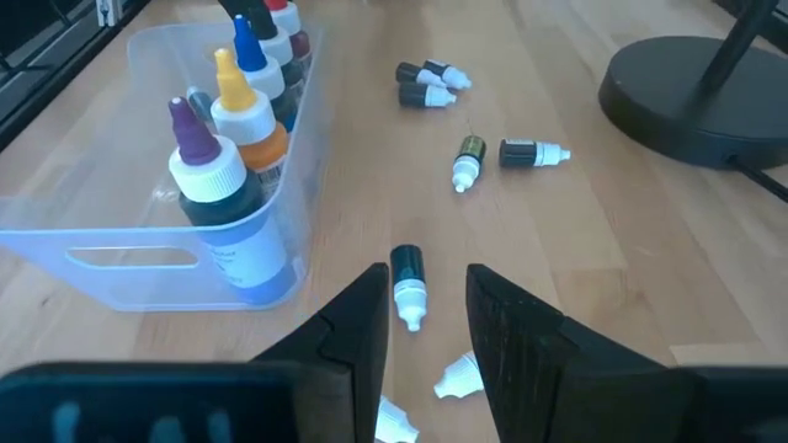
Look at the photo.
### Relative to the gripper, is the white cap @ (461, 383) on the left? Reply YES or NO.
NO.

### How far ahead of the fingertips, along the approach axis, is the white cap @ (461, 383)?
About 4.9 centimetres, forward only.

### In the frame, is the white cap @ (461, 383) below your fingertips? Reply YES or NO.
YES.

